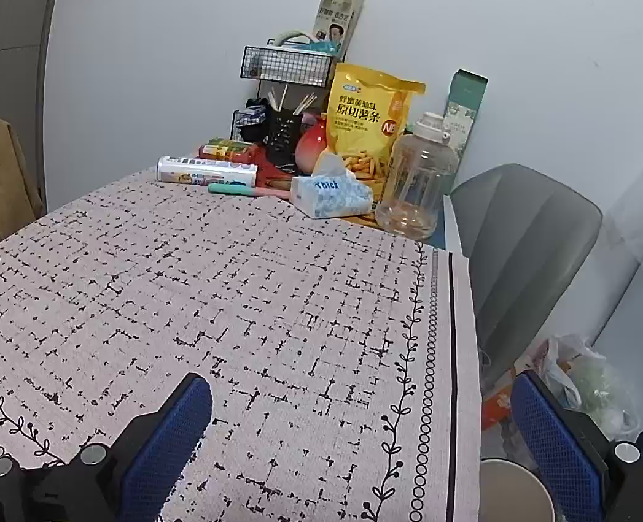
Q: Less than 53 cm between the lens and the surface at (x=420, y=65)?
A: no
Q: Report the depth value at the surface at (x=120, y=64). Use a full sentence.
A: The camera sees the surface at (x=120, y=64) at a depth of 118.8 cm.
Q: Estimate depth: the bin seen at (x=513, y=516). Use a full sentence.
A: Along the camera's viewing axis, the bin seen at (x=513, y=516) is 60.1 cm out.
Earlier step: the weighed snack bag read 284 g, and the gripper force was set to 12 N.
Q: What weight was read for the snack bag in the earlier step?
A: The snack bag's weight was read as 284 g.
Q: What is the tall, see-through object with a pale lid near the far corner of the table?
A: It is a clear plastic jar or bottle.
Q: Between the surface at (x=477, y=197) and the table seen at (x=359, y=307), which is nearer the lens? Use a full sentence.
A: Out of the table seen at (x=359, y=307) and the surface at (x=477, y=197), closest to the camera is the table seen at (x=359, y=307).
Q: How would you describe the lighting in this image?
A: Soft, even indoor light
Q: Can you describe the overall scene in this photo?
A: A table covered with a pale, black-patterned cloth stands in a room with plain light walls. Household items, including a yellow snack bag, a clear jar and a tissue pack, are crowded at its far end. A grey chair stands to the right, and two dark gripper fingers with blue pads reach in from the bottom.
